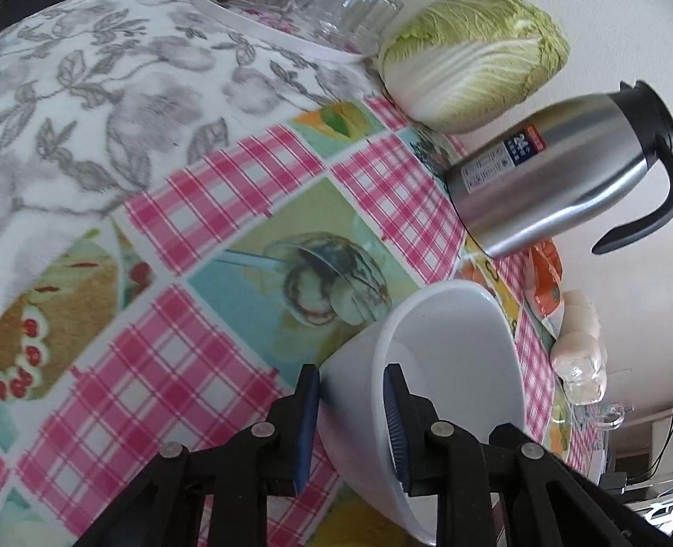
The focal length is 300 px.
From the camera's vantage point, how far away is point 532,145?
0.727 feet

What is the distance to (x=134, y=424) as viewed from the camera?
0.090 m

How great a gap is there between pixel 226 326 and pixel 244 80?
18.7 cm

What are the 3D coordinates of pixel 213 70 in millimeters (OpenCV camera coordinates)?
(-95, -158, 179)

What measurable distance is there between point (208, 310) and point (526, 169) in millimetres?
283

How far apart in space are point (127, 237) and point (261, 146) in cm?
10.2

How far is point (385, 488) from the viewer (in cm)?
7.5

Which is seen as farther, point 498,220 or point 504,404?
point 498,220

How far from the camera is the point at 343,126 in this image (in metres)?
0.232

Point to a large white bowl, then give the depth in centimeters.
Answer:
(453, 366), 15.9 centimeters

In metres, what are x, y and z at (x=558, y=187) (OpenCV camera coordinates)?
(0.206, -0.086, 0.220)

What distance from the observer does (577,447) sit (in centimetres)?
32.8

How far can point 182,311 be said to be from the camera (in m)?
0.119

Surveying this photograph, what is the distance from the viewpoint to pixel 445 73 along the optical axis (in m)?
0.231

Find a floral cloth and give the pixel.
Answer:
(79, 120)

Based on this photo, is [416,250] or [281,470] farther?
[416,250]

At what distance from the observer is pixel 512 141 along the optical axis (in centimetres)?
23.9

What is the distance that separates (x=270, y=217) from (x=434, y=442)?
136 millimetres

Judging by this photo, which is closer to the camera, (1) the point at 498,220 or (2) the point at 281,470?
(2) the point at 281,470
